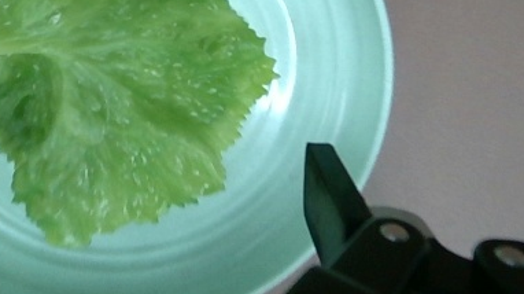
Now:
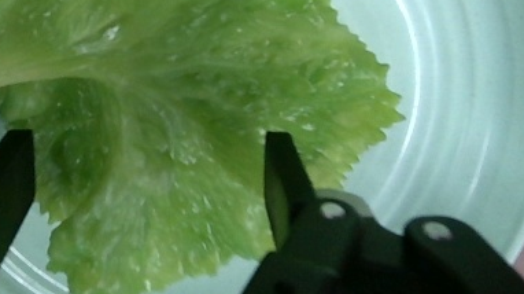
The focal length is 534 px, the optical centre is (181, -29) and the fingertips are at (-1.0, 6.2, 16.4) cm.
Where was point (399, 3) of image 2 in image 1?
out of view
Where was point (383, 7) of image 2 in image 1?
out of view
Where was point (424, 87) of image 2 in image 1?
[293, 52]
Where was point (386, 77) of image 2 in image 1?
[263, 47]
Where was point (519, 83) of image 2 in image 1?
[361, 51]
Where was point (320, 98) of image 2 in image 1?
[216, 66]
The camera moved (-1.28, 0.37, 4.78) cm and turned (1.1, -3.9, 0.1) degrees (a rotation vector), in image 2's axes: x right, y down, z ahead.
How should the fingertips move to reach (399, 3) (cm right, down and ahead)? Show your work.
Match in image 1: out of view, so can't triangulate
Depth by eye ≈ 15.8 cm
Right of the camera = (x - centre x) × depth / focal length = (399 - 181) × 15.8 / 534 = 6.5 cm
Down from the camera = (y - centre y) × depth / focal length = (3 - (-29)) × 15.8 / 534 = 0.9 cm
Offset = (right, down, depth) - fingertips = (6.5, 0.9, 15.8) - (-1.0, 6.2, 16.4) = (7.5, -5.3, -0.6) cm
Would closing now pinch that exact spot? no
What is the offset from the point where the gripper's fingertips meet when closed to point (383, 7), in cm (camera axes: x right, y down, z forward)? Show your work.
Match in image 1: out of view, so can't triangulate
Depth by eye ≈ 15.9 cm
Right of the camera = (x - centre x) × depth / focal length = (383 - 181) × 15.9 / 534 = 6.0 cm
Down from the camera = (y - centre y) × depth / focal length = (7 - (-29)) × 15.9 / 534 = 1.1 cm
Offset = (right, down, depth) - fingertips = (6.0, 1.1, 15.9) - (-1.0, 6.2, 16.4) = (7.0, -5.1, -0.5) cm
Would closing now pinch that exact spot? no
